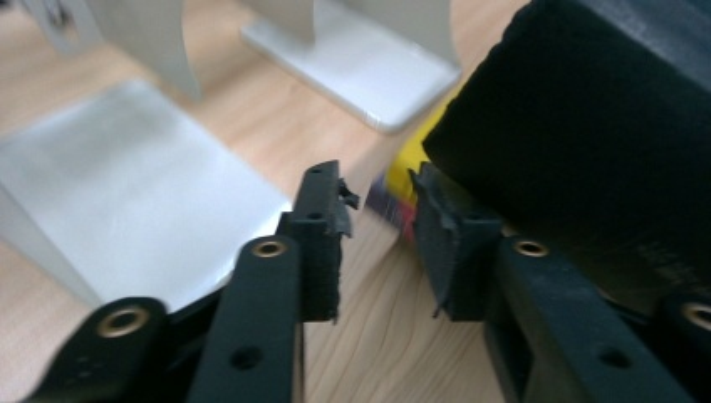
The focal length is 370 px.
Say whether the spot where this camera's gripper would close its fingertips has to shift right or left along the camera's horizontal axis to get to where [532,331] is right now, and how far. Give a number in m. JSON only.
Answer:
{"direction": "right", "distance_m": 0.020}

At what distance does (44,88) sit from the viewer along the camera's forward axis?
0.197m

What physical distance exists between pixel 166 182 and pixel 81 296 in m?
0.059

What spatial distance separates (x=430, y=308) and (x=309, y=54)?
0.180 metres

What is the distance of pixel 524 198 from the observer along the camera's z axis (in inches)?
3.18

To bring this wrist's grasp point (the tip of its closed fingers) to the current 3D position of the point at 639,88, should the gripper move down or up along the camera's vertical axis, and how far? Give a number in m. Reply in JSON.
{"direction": "up", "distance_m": 0.020}

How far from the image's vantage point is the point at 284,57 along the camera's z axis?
0.781ft

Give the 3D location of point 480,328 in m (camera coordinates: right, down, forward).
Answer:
(0.053, 0.053, 0.154)

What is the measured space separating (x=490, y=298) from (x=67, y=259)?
16.1 cm

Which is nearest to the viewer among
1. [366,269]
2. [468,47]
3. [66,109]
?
[366,269]

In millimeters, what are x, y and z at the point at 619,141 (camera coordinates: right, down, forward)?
(45, -10, 62)

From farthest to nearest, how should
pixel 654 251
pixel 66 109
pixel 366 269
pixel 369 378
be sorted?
pixel 66 109 → pixel 366 269 → pixel 369 378 → pixel 654 251

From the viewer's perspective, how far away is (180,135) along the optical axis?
0.624ft

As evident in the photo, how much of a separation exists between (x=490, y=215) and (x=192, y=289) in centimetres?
12.1

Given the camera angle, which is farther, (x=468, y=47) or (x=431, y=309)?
(x=468, y=47)

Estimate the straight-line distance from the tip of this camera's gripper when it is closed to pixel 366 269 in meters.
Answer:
0.059

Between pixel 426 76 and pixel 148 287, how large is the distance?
0.205 meters

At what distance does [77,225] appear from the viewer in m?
0.155

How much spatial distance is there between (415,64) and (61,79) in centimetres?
21.4

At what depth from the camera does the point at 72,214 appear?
158mm

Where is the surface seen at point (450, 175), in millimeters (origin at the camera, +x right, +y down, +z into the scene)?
(24, -7, 92)

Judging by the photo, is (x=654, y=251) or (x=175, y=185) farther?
(x=175, y=185)

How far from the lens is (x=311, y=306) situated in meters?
0.084

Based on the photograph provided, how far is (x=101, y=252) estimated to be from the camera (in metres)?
0.150

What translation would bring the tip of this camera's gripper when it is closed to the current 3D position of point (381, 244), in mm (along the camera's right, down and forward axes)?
(2, 18, 59)

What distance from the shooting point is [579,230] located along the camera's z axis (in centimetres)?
7.6

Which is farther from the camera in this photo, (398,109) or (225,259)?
(398,109)
